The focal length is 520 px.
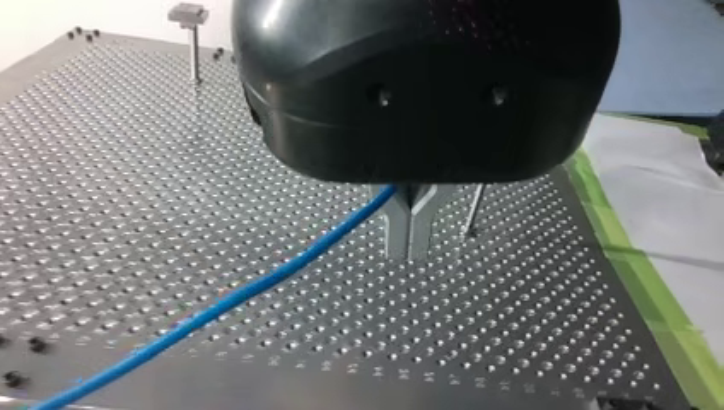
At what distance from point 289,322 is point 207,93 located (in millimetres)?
467

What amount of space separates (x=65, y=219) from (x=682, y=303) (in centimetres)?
60.6

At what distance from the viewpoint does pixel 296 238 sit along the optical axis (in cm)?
51.8

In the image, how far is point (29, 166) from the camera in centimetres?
54.9

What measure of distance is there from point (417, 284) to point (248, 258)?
0.524ft

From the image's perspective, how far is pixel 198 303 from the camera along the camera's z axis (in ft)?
1.402

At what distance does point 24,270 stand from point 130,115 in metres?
0.305

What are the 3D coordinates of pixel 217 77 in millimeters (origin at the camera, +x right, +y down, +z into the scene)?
(-236, -226, 818)

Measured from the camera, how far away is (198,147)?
635 mm

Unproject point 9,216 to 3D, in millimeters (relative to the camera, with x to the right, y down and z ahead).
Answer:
(-332, -5, 481)

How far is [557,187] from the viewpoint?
2.256ft

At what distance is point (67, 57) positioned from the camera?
2.603 ft

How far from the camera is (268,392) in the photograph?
14.50 inches

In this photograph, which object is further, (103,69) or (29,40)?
(29,40)

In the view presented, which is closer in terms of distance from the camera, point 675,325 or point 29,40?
point 675,325

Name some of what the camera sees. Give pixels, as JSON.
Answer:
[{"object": "cable", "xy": [256, 286]}]

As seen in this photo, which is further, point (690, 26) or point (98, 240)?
point (690, 26)

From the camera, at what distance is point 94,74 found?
0.759m
